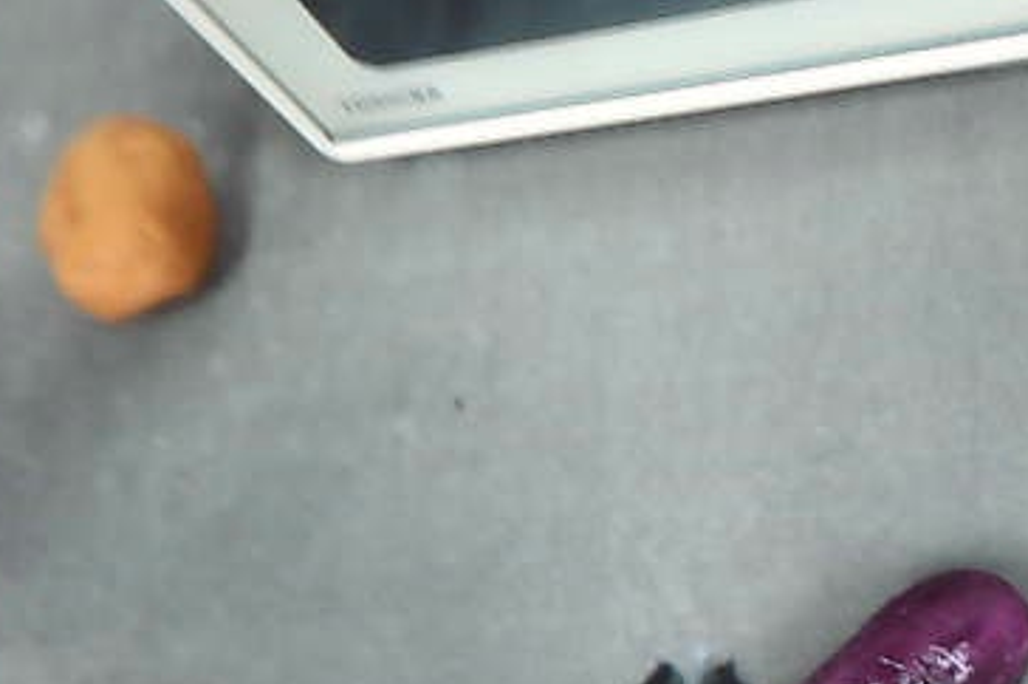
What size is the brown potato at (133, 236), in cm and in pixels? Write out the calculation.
Actual span: about 7.9 cm
Edges: (93, 125), (158, 303)
Span in pixels = sqrt((158 - 93)^2 + (303 - 125)^2) = 189 px
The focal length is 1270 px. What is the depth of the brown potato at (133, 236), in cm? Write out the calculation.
Distance from the camera = focal length * actual span / span in pixels = 1270 * 7.9 / 189 = 53.1 cm
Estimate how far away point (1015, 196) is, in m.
0.44
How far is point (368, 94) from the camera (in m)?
0.47
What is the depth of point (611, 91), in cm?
46.2
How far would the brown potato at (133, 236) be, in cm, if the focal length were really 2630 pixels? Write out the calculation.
Distance from the camera = focal length * actual span / span in pixels = 2630 * 7.9 / 189 = 109.9 cm
